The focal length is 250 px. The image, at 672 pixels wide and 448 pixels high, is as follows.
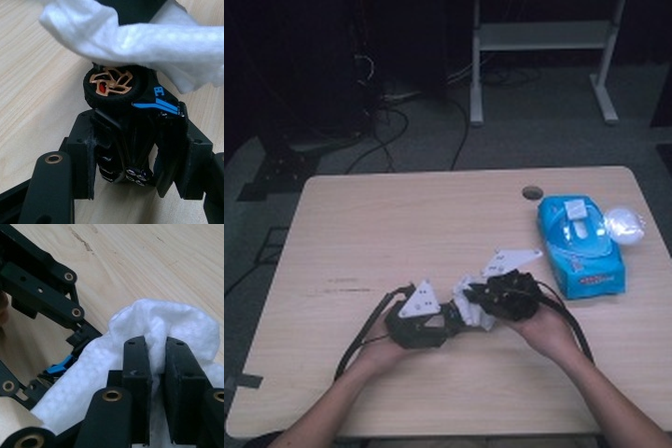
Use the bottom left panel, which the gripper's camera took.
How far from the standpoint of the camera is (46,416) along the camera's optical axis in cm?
8.6

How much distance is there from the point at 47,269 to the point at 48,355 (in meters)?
0.081

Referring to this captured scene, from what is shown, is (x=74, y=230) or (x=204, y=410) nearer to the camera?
(x=204, y=410)

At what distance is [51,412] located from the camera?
86 millimetres

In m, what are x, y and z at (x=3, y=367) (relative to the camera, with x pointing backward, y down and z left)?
(-0.122, 0.015, 0.052)

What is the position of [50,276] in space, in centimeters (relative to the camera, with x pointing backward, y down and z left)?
(-14.8, -3.5, 3.6)

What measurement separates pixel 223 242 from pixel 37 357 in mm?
245

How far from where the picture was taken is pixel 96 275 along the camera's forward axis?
0.848 ft

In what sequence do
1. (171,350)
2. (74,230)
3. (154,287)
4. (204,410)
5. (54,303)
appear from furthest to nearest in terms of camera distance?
(74,230) → (154,287) → (54,303) → (171,350) → (204,410)

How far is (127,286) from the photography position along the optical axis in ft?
0.806

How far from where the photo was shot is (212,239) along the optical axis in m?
0.288

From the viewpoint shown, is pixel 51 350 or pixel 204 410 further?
pixel 51 350

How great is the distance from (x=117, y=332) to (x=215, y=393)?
0.040 meters

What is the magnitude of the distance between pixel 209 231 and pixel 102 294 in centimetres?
16.9

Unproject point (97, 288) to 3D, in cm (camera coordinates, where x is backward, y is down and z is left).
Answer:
(-24.6, -4.7, 1.4)

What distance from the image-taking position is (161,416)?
9.0 cm

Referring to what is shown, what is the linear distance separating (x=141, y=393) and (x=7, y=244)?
118mm

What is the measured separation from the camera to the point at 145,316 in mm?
91

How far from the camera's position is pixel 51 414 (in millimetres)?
86

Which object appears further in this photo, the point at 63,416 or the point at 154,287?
the point at 154,287

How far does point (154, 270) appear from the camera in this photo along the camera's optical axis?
0.848 ft

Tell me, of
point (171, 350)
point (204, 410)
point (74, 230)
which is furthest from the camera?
point (74, 230)
